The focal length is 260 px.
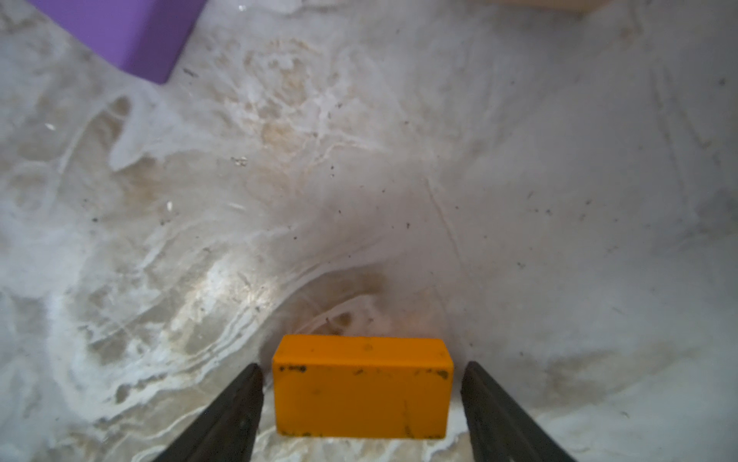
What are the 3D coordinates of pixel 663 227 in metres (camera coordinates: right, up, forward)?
(0.100, 0.000, 0.086)

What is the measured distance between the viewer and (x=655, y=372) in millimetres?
99

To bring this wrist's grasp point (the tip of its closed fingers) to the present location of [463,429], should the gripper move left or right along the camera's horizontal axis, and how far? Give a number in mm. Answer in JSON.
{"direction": "right", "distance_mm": 42}

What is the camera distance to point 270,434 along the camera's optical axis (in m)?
0.10

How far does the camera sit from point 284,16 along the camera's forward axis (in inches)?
2.89

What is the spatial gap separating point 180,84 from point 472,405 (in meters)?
0.13

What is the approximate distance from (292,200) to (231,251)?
2.7 cm

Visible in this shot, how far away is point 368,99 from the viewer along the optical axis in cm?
7.8

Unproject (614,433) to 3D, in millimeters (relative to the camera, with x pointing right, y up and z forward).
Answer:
(102, -78, 106)

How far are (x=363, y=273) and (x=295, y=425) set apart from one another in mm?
52

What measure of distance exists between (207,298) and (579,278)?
131mm

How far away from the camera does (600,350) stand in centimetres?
9.7

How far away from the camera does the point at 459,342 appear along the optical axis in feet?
0.32

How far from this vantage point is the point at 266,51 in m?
0.07

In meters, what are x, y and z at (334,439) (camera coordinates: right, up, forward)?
(-0.012, -0.081, 0.107)

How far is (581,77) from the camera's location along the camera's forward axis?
0.252 feet

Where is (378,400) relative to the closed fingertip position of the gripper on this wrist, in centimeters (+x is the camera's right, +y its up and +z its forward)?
(0.6, -0.1, -1.1)

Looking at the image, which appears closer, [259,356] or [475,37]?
[475,37]

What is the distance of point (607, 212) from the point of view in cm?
8.6

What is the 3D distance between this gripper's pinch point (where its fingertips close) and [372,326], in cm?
1.8

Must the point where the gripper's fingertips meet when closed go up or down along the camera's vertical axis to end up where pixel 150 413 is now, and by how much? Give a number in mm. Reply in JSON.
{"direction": "down", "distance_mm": 19}

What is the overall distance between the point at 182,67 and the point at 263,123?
2.7cm

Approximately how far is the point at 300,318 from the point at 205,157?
60mm
